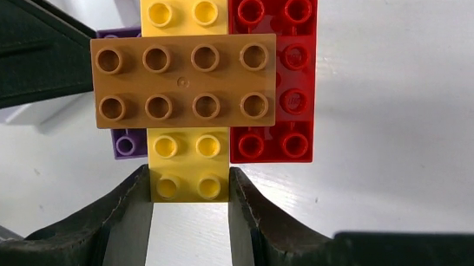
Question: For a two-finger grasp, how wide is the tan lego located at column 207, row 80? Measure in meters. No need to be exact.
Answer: ~0.03 m

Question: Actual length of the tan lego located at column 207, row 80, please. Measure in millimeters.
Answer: ~62 mm

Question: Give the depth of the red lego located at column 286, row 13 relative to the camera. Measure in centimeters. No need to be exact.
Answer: ~12 cm

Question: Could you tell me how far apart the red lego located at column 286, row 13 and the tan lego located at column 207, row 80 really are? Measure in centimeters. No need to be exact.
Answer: ~4 cm

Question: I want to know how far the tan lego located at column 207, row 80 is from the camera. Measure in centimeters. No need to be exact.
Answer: ~11 cm

